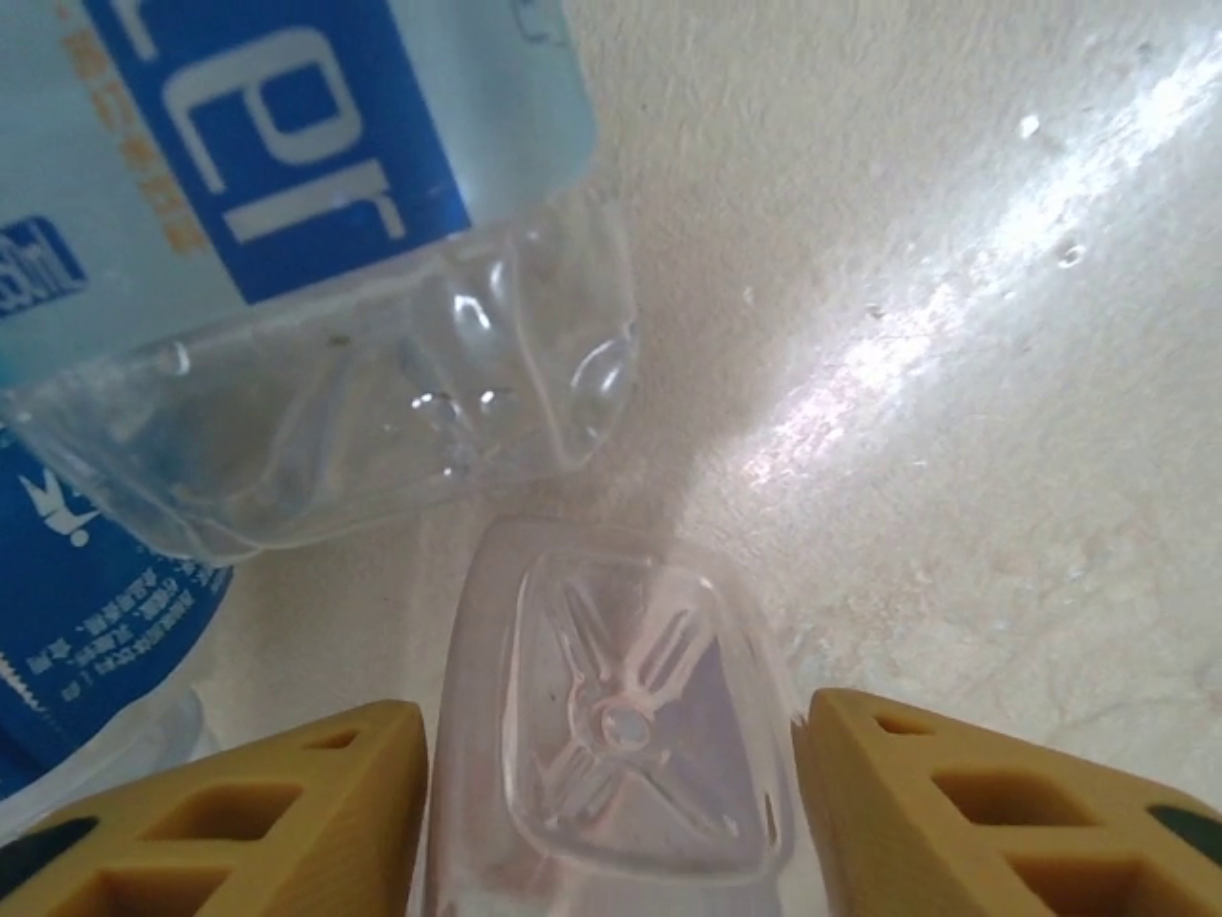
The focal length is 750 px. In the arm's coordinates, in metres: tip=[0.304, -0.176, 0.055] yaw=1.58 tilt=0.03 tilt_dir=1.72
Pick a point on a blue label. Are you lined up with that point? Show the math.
Blue label: at (289, 172)
Spot straight below the gripper: (603, 559)
Gap right in the image: about -0.019 m
Gap up in the image: about 0.067 m
Image right, in the arm's axes = (cos(yaw), sin(yaw)) = (cos(1.58), sin(1.58)) = (-0.009, 1.000)
Image up, in the arm's axes = (-sin(yaw), cos(yaw)) = (-1.000, -0.009)
Move = gap right * image right + gap up * image up = -0.019 * (-0.009, 1.000) + 0.067 * (-1.000, -0.009) = (-0.067, -0.020) m
Target = tip + move = (0.304, -0.176) + (-0.067, -0.020) = (0.237, -0.196) m
Length of the move = sqrt((-0.067)^2 + (-0.020)^2) = 0.070 m
Lined up (within 0.02 m)? 0.070 >= 0.02, so no
